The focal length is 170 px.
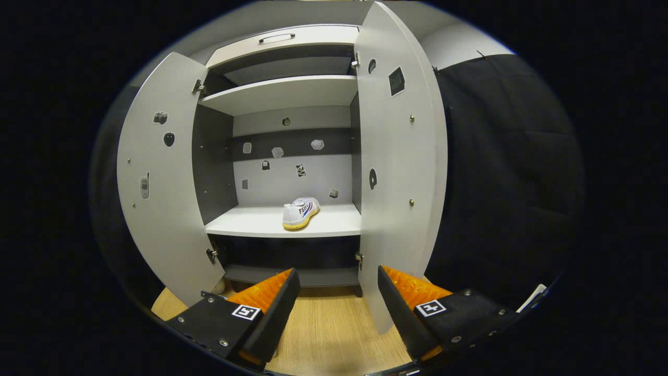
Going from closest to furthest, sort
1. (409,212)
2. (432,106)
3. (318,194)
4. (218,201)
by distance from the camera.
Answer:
(432,106) → (409,212) → (218,201) → (318,194)

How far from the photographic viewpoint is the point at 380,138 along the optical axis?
237 millimetres

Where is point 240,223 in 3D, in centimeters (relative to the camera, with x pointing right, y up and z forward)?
(-29.3, -11.1, 44.6)

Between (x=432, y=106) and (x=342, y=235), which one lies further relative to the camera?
(x=342, y=235)

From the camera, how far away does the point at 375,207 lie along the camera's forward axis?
0.289 metres

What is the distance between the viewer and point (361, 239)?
41.2 cm

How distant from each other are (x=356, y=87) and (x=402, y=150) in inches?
14.55

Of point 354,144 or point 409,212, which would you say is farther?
point 354,144

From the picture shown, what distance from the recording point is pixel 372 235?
31.0cm

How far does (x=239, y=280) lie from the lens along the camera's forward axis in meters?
0.427

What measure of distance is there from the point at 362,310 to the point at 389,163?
0.574 m

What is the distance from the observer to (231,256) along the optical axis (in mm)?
544

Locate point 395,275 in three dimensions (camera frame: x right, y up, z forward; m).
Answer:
(0.053, -0.083, 0.121)

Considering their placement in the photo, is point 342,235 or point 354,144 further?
point 354,144

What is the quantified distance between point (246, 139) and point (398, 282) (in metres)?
0.707

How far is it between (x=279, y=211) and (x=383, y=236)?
16.52 inches

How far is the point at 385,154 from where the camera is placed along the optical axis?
0.735 ft

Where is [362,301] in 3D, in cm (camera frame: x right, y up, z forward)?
(10.3, -46.5, 49.4)

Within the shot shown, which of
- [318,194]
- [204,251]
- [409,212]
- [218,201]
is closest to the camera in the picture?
[409,212]

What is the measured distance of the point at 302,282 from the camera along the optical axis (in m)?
0.464

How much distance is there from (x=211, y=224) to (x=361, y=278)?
1.657 feet

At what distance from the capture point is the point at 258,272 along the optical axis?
19.05 inches

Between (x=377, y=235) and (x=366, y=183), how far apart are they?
0.408 ft
